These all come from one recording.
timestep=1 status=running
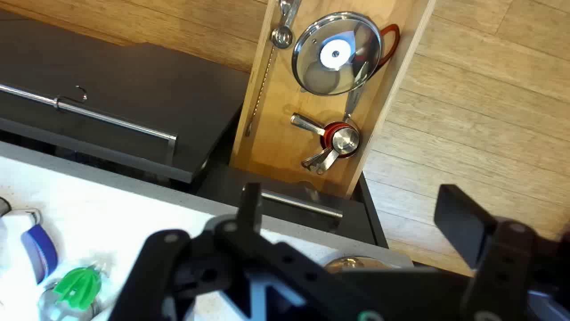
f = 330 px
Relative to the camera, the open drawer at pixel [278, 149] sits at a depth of 75 centimetres.
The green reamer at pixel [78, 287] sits 49 centimetres from the camera.
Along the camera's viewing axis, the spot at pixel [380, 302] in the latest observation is 8 centimetres out.
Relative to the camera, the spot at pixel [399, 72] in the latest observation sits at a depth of 61 centimetres.
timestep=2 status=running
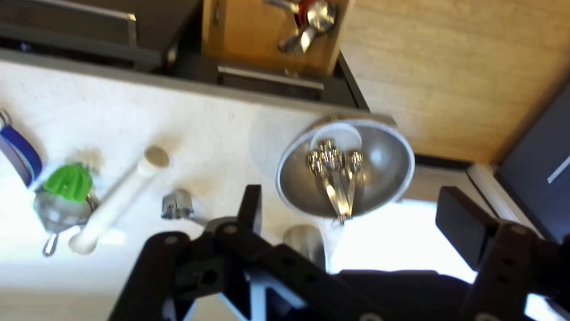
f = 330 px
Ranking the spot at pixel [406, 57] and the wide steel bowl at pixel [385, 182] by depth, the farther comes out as the spot at pixel [406, 57].
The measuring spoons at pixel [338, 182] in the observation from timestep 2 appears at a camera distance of 51 centimetres.
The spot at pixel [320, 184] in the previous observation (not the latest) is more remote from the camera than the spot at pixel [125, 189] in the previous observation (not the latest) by 30 centimetres.
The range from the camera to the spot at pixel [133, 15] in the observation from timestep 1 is 116 centimetres.
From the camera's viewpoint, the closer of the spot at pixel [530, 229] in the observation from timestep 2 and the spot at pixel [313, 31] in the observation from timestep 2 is the spot at pixel [530, 229] in the observation from timestep 2.
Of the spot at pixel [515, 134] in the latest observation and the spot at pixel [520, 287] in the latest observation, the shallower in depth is the spot at pixel [520, 287] in the latest observation.
